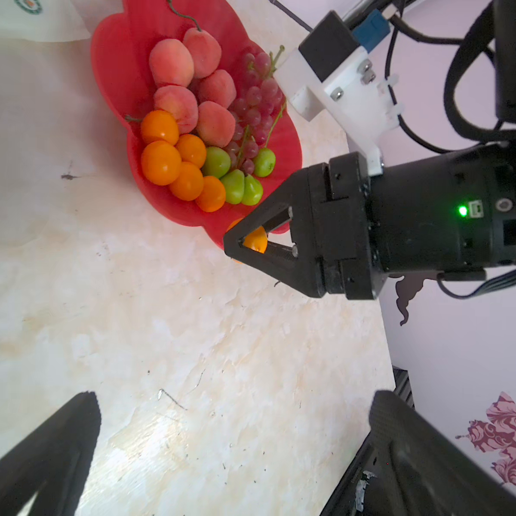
A gripper closing on the peach @ (172,61) needs an opening of about 4.0 cm.
The real-world distance between the red scalloped fruit bowl @ (129,33) and the peach @ (172,61) is approximately 4.1 cm.
